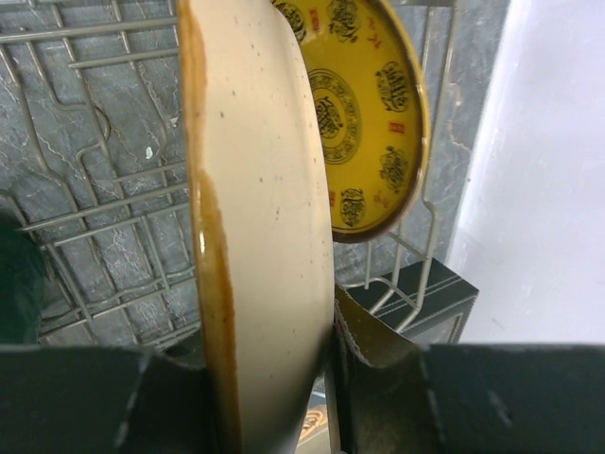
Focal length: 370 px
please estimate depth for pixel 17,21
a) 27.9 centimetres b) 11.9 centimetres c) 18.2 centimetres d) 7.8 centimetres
c
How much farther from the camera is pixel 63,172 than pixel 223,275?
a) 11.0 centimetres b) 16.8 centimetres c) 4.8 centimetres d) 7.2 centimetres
b
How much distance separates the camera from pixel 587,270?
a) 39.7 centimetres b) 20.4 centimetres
a
